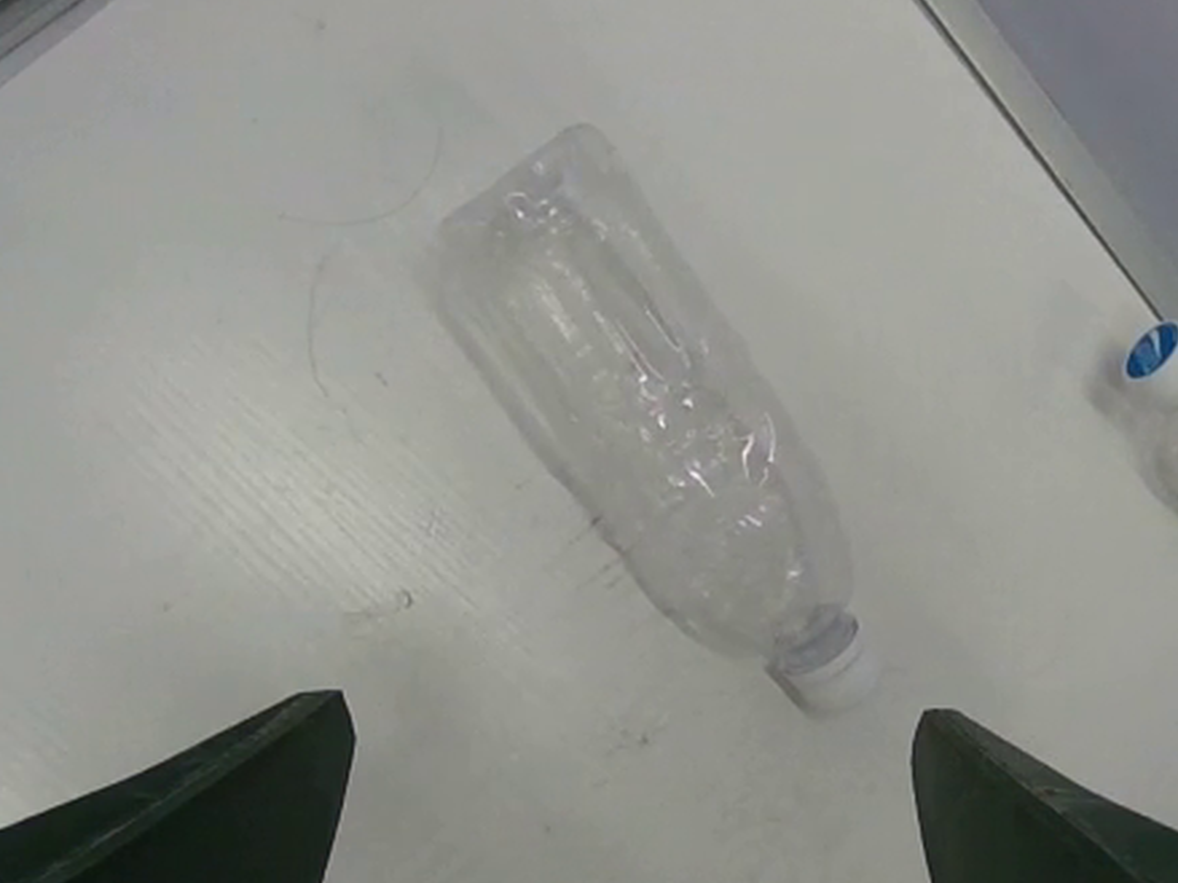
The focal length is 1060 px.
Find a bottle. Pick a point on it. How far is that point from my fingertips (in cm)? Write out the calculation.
Where the fingertips would meet: pixel (627, 724), depth ≈ 14.9 cm
Bottle: pixel (599, 342), depth ≈ 37.0 cm
Ahead = object depth - fingertip depth = 37.0 - 14.9 = 22.1 cm
Right of the fingertips ≈ -1.7 cm
Down from the fingertips ≈ -10.8 cm
Straight-line distance = √(ahead² + right² + down²) = √(22.1² + (-1.7)² + (-10.8)²) = 24.7 cm
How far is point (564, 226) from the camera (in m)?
0.358
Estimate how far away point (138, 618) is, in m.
0.322
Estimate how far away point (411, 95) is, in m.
0.351
